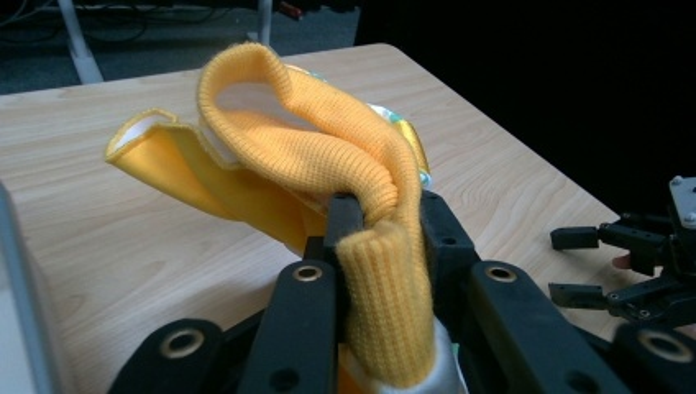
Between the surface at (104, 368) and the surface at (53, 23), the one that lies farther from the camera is the surface at (53, 23).
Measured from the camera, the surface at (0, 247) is 6.0 in away.
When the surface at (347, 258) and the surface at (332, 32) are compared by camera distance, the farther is the surface at (332, 32).
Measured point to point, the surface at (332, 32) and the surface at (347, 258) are 88.4 in apart.
